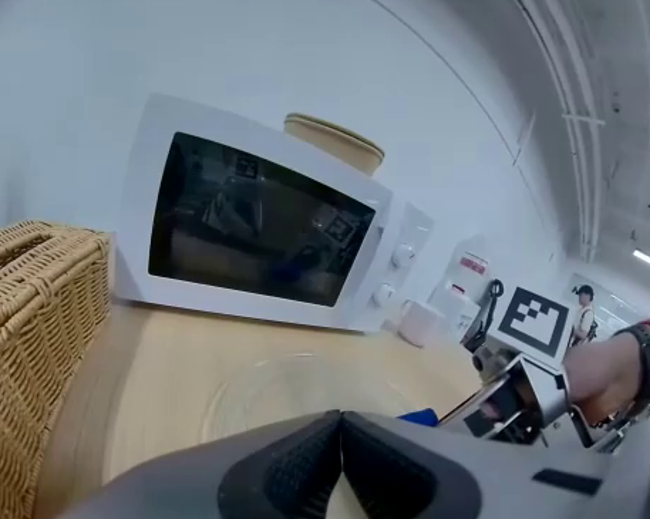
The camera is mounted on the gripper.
(1) What is the depth value of the surface at x=343, y=340? (in meters)
Solution: about 0.360 m
(2) What distance is the yellow dish @ x=333, y=141 from the camera at? (in meters)
Solution: about 0.307 m
(3) Checking: how far is the plate @ x=299, y=387 from the surface at x=471, y=132? (in meters)
Solution: about 1.769 m
(4) Find the depth of the plate @ x=299, y=387. (in meters)
Solution: about 0.216 m
(5) What's the length of the vector from the surface at x=423, y=199 to the yellow dish @ x=333, y=141? (in meters)
Solution: about 1.120 m
(6) Check which of the surface at x=330, y=260 and the surface at x=487, y=182 is farther from the camera.
Solution: the surface at x=487, y=182
(7) For this image, determine the depth of the surface at x=471, y=132. (in meters)
Solution: about 1.231 m
(8) Does the surface at x=225, y=242 sit beyond the 0.4 m mark from the camera? Write 1 for yes and 0 for no.
Solution: 0
